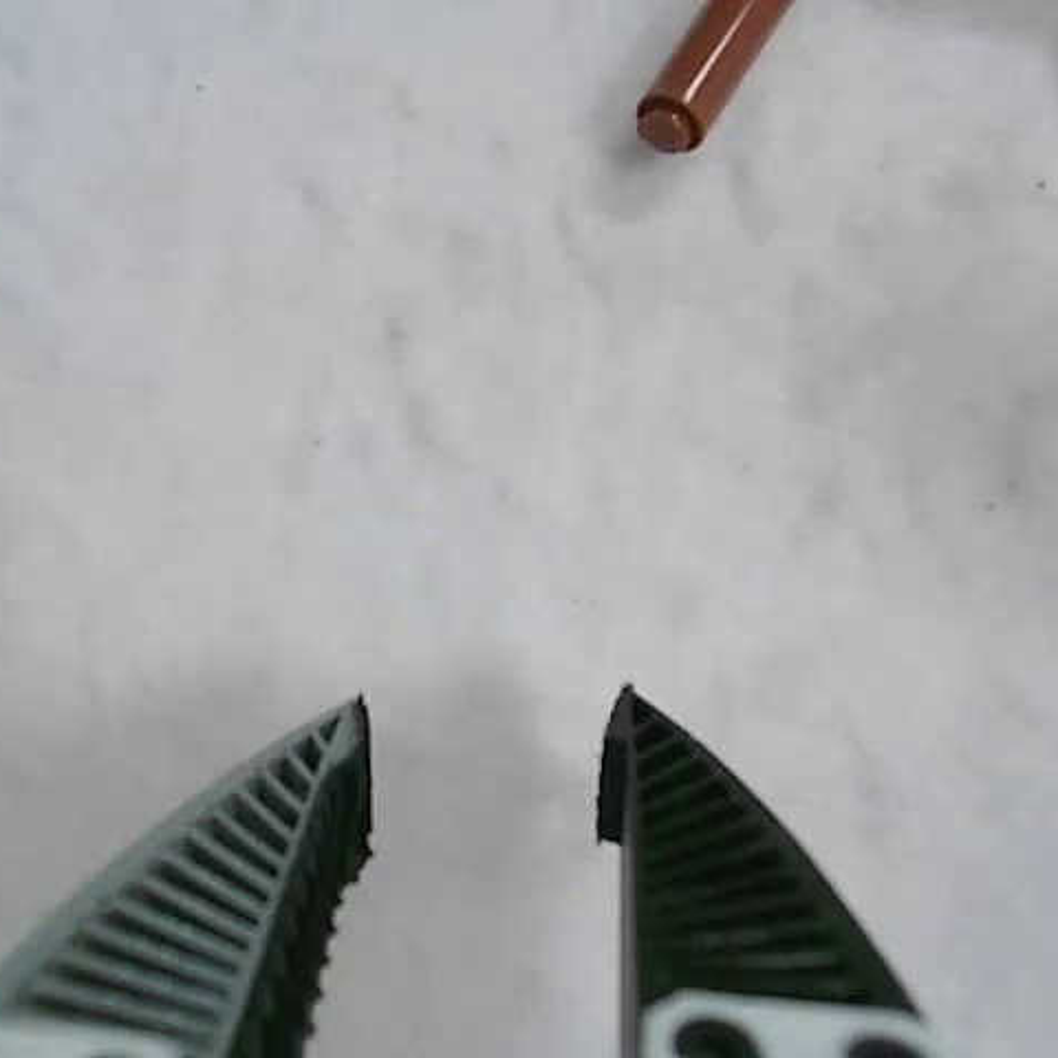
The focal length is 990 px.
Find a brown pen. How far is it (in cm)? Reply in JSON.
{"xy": [708, 65], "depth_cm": 15.2}
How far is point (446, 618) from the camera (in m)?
0.15
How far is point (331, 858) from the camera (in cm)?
10.2
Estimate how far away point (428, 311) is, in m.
0.16
